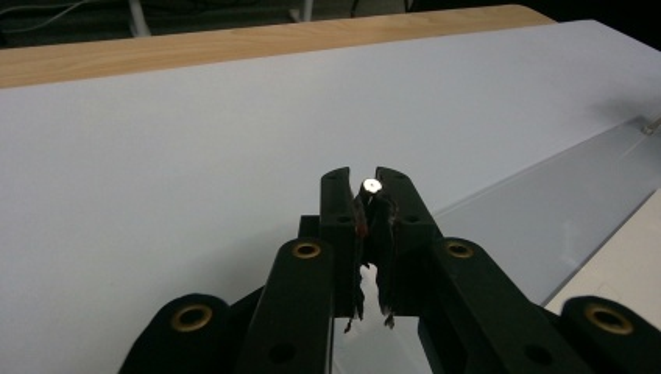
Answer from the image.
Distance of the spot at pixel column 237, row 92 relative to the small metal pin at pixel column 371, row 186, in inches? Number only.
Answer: 6.5
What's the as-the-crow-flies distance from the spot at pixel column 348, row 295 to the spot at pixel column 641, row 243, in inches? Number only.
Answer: 8.1
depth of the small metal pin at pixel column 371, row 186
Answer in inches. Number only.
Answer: 3.7
